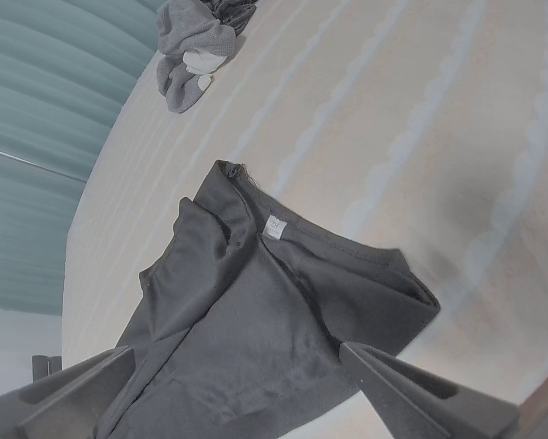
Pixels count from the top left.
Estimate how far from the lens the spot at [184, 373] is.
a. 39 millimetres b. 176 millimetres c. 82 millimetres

b

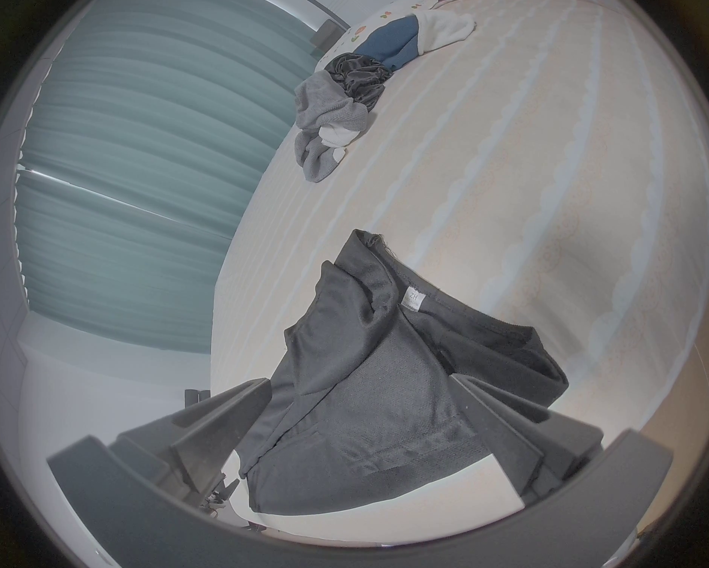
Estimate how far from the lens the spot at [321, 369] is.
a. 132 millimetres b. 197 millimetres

b

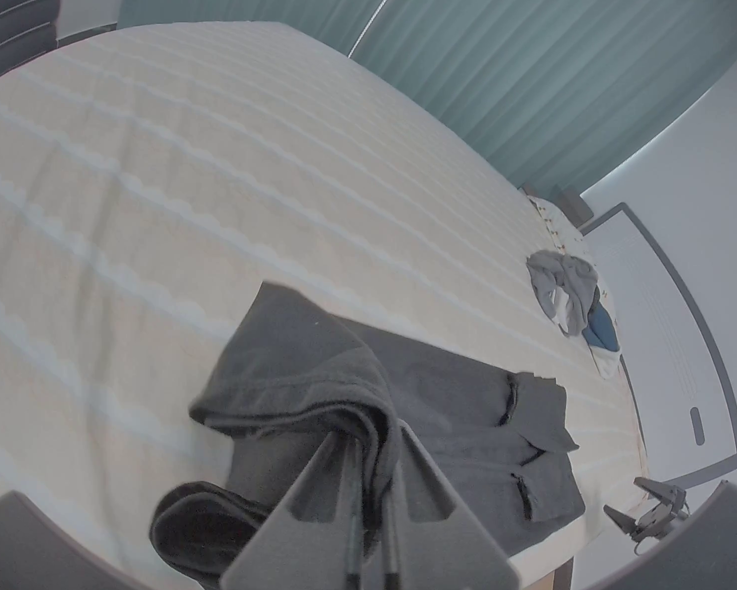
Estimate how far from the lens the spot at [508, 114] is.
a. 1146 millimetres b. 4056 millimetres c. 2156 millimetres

a

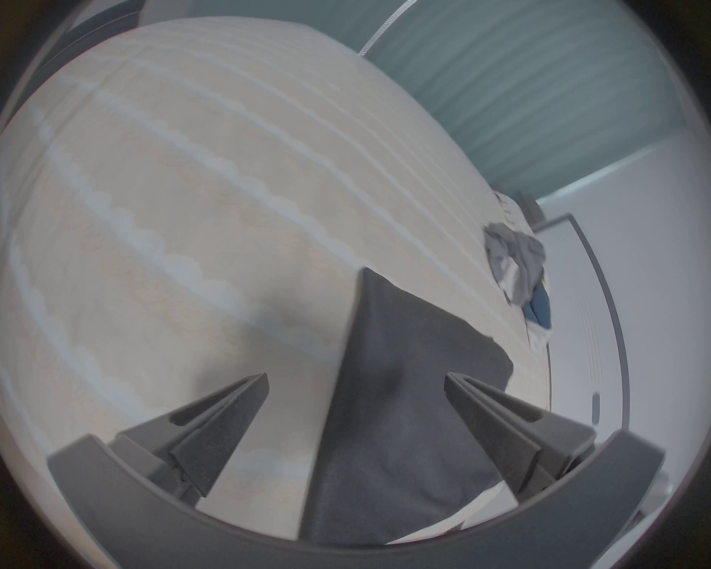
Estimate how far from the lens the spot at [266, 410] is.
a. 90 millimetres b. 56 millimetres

a

